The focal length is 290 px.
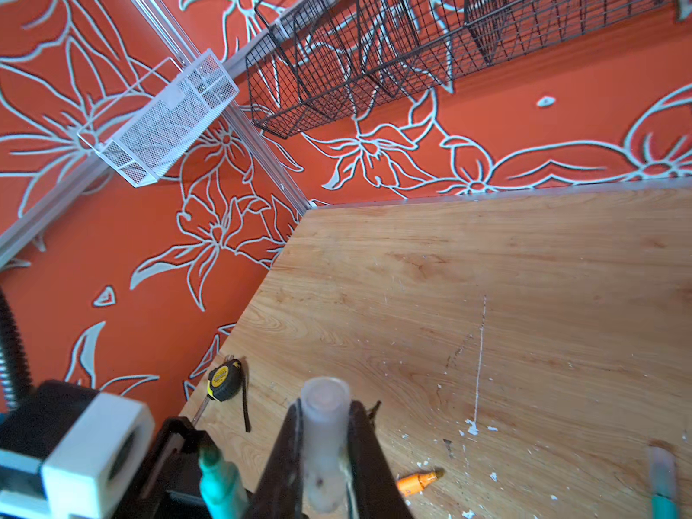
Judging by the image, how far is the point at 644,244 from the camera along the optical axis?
38.7 centimetres

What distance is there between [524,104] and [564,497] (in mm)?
452

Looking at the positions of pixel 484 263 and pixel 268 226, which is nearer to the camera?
pixel 484 263

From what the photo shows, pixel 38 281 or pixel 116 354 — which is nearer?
pixel 38 281

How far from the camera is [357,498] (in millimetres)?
63

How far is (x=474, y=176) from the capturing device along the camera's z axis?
571 mm

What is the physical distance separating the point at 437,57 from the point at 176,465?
53.0cm

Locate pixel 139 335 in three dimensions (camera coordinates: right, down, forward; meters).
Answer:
(-0.446, 0.154, 0.602)

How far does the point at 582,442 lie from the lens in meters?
0.310

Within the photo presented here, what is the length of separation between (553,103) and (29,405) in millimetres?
584

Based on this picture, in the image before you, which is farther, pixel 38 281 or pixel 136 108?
pixel 136 108

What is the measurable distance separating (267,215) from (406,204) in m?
0.401

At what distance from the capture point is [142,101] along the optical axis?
0.573 metres

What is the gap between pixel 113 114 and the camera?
0.540 meters

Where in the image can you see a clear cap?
(323, 405)

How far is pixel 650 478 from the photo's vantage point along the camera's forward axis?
0.278 m

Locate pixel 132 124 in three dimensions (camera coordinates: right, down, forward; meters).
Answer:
(-0.342, -0.202, 0.435)

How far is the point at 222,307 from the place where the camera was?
74.1 cm
